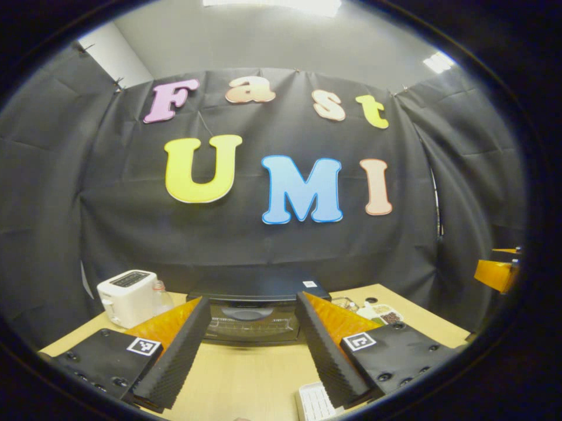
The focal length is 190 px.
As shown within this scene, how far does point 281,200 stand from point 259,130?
1.307ft

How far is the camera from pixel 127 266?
0.628 m

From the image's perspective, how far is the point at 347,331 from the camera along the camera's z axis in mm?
82

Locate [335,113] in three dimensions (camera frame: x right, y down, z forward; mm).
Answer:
(344, -628, 924)

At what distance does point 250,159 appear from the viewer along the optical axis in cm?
79.5

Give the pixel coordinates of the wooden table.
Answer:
[246,374]

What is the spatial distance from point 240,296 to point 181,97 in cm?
115.2

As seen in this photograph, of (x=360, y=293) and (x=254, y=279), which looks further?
(x=360, y=293)

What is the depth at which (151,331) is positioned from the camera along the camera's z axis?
66 millimetres

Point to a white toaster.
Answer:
[127,297]

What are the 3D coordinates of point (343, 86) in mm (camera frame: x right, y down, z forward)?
(487, -963, 975)

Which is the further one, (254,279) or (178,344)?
(254,279)

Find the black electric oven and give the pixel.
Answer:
[249,320]

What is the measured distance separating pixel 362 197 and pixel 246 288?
73.5 cm

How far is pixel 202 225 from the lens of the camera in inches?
28.70

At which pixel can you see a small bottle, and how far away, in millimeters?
[162,298], 355 millimeters

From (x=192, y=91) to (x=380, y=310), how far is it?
150.5 cm

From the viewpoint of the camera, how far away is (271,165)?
0.798m

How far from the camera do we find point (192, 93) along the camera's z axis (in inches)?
30.74

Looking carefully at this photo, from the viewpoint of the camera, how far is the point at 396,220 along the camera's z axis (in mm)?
920

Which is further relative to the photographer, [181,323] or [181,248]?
[181,248]
